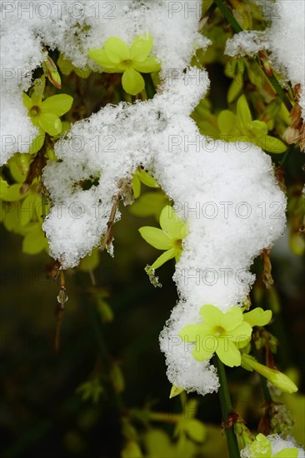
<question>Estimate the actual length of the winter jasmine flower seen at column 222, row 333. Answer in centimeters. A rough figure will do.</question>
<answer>3 cm</answer>
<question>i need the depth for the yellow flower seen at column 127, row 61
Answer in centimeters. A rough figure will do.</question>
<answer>33 cm</answer>
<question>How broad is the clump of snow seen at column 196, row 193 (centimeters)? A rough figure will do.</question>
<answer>8 cm</answer>
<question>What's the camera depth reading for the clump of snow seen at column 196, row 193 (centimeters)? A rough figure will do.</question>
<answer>33 cm</answer>
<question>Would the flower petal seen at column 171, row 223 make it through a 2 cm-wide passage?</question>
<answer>yes</answer>
